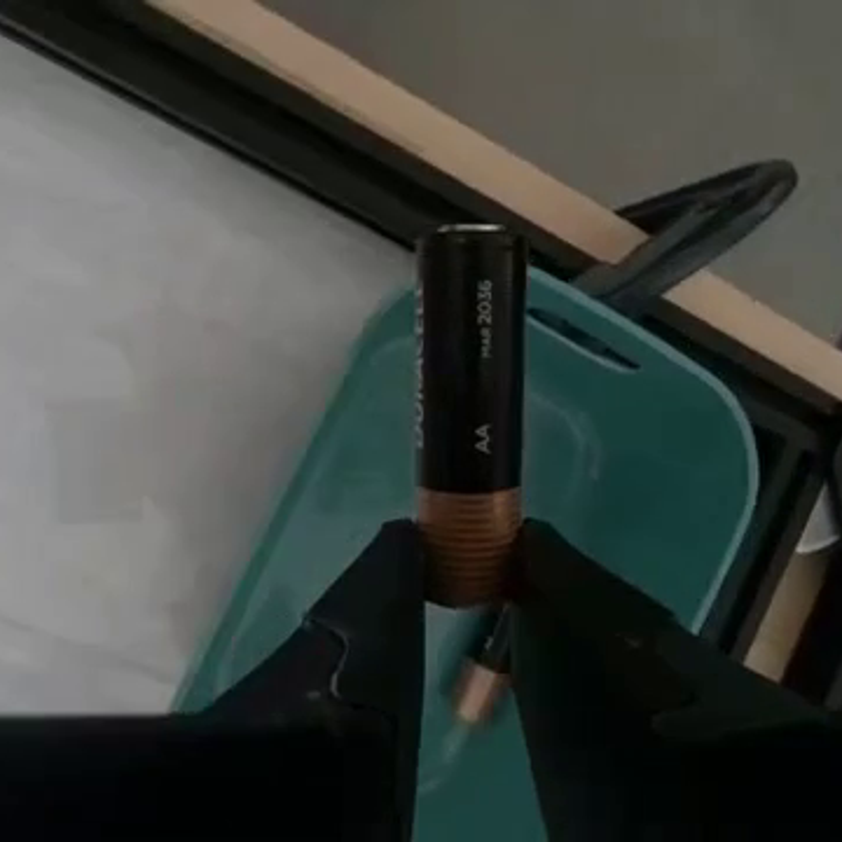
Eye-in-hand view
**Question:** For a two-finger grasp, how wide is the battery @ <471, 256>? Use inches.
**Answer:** roughly 0.5 in

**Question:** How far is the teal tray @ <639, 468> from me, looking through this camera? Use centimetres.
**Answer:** roughly 22.8 cm

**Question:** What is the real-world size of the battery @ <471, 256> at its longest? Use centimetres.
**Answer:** roughly 4.9 cm

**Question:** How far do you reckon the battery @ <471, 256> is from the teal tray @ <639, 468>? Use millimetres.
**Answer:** roughly 150 mm

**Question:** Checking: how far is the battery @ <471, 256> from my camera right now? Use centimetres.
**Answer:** roughly 9.8 cm

